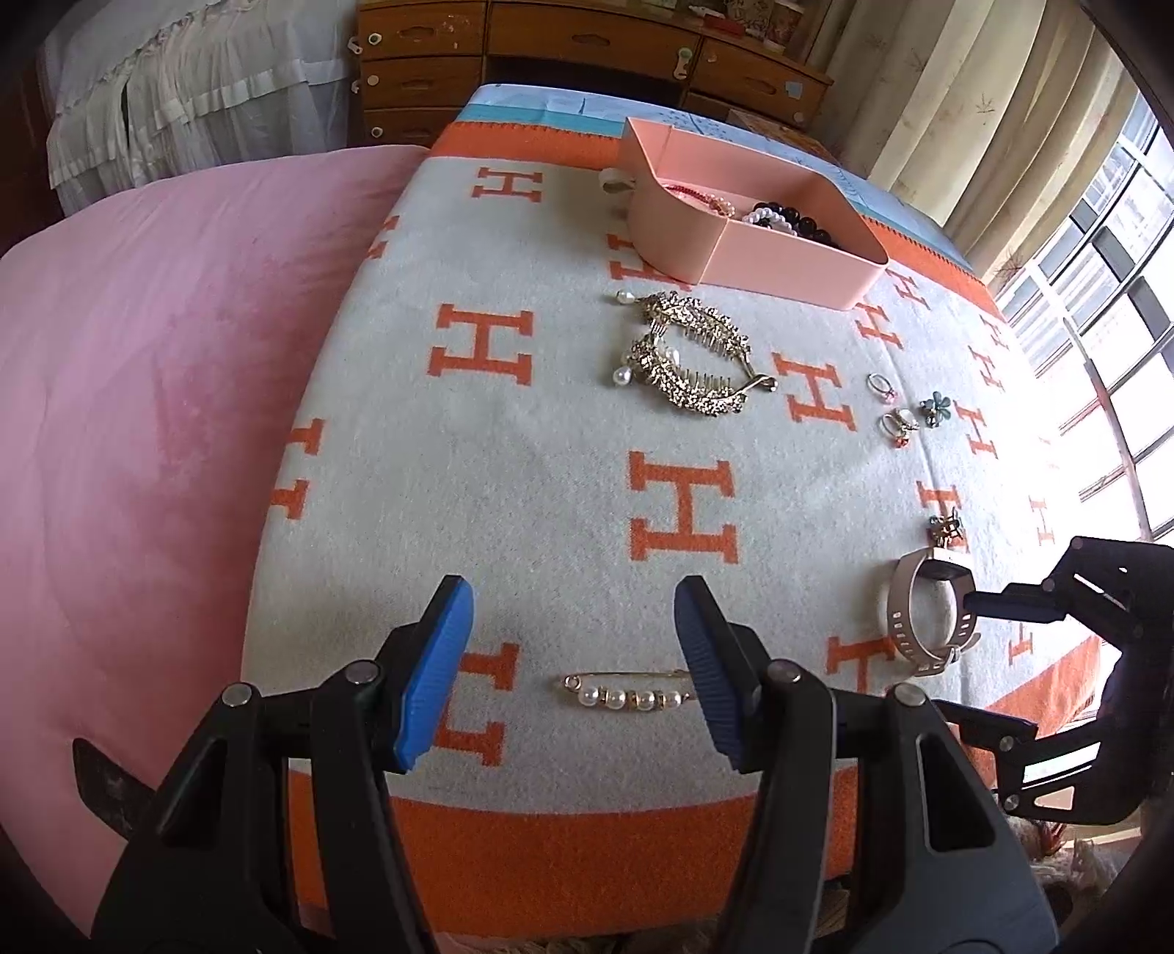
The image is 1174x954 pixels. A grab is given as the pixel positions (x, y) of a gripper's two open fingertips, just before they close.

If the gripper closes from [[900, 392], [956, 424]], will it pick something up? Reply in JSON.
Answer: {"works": true}

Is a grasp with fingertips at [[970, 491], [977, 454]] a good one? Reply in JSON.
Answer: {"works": false, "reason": "misses"}

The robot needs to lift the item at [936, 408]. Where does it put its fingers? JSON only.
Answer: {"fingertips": [[919, 390], [944, 434]]}

